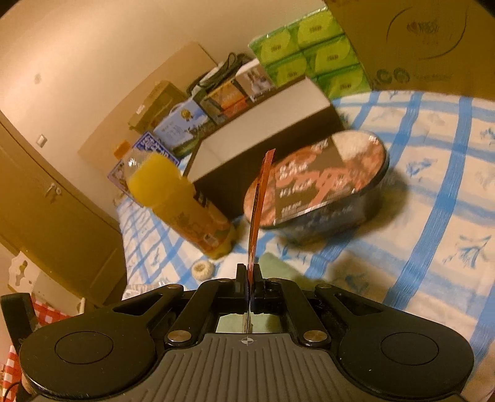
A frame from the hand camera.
Q1. The yellow bottle stays where it is. Does the box at (332, 55) need to move up or down in the image to get there?
A1. down

Q2. To get the box at (332, 55) over to the yellow bottle, would it have to go right or left in the image?
A2. left

Q3. Is the yellow bottle too wide to grasp if the fingers open to 3.7cm? Reply YES or NO.
A3. YES

